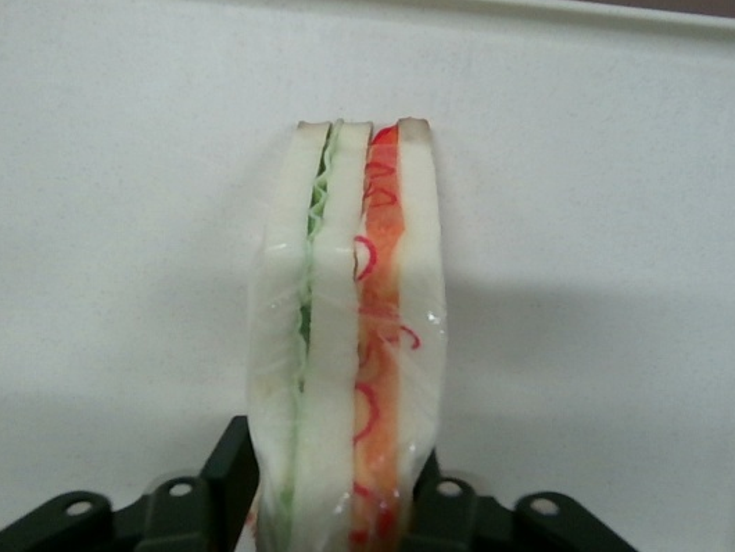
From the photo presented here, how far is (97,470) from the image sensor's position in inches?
8.22

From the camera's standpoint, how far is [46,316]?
19.9 cm

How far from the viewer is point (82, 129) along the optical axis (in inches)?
7.42

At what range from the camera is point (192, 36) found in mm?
185

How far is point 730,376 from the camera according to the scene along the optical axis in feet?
0.69

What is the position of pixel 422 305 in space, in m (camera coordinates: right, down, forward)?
(0.014, 0.007, 0.133)

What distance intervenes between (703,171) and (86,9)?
22.7 centimetres

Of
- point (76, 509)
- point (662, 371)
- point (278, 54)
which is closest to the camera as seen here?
point (76, 509)

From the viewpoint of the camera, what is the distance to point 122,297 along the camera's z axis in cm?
19.8

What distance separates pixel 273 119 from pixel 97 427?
0.13 m

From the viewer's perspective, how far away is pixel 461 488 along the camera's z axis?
0.12 m

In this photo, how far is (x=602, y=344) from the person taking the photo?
0.21 m

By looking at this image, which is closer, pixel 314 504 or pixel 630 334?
pixel 314 504

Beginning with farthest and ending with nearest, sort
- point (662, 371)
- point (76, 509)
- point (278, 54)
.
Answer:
1. point (662, 371)
2. point (278, 54)
3. point (76, 509)

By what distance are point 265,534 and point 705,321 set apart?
178 mm

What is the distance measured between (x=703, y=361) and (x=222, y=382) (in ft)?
0.61

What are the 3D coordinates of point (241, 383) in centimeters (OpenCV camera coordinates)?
(-4.8, 4.1, 20.5)

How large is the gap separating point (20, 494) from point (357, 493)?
160mm

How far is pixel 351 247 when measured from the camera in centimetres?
13.5

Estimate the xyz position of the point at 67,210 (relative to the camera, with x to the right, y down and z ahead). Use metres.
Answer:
(-0.108, -0.024, 0.193)

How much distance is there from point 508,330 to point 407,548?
0.409ft

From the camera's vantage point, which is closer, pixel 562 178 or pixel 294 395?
pixel 294 395

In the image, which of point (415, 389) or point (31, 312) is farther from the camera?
point (31, 312)
